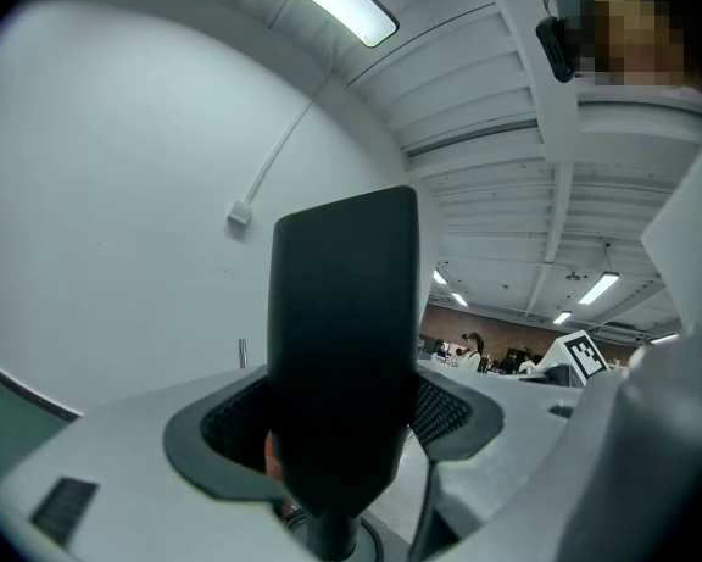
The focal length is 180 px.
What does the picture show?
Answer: A fisheye view from a gripper holding a dark, flat-sided object near a white wall, with a large room, ceiling lights and people in the background.
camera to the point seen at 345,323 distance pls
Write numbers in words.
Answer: three inches
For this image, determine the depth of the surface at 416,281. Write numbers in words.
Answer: three inches
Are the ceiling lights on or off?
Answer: On
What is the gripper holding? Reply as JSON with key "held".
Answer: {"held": "dark object with a broad, flat upper part and a narrow lower end"}
